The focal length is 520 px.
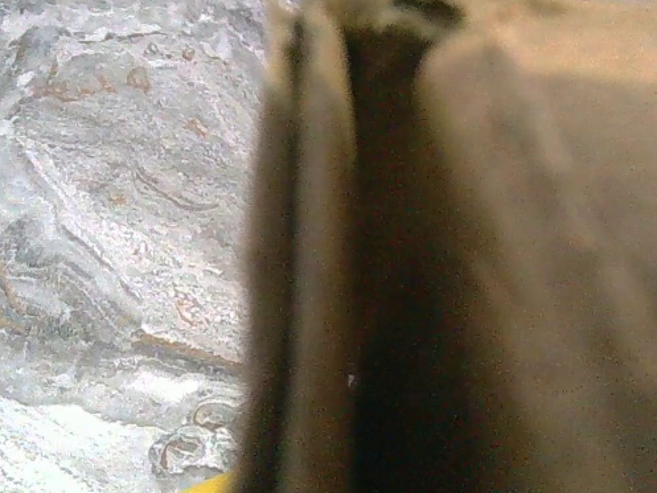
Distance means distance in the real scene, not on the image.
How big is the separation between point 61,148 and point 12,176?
0.097 feet

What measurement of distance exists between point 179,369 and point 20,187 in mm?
132

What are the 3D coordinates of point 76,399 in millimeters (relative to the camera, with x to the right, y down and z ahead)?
(-131, 80, 265)

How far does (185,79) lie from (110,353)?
167 mm

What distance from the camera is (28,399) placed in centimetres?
26.0

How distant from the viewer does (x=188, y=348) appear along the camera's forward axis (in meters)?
0.284

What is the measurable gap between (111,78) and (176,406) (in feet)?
0.632

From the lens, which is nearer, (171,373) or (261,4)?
(171,373)

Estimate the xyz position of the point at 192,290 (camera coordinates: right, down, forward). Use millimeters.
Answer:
(-77, 25, 291)

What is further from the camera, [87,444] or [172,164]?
[172,164]

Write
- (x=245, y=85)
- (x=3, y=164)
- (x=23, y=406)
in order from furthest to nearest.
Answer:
(x=245, y=85) → (x=3, y=164) → (x=23, y=406)

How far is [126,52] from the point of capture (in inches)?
12.31

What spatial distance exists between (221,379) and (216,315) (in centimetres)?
3.6

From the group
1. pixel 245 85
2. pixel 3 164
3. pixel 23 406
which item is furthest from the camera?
pixel 245 85

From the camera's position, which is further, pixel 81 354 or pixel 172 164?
pixel 172 164

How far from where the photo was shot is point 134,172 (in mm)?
298

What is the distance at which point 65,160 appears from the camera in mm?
290

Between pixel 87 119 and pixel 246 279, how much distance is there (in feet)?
0.422

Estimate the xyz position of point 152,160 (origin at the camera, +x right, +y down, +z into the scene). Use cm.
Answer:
(-10.2, -4.9, 30.2)

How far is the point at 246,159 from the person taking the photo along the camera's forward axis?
31.5 cm

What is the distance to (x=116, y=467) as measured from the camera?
26.2 cm

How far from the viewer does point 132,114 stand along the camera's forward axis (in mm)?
305

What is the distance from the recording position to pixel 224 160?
312 millimetres
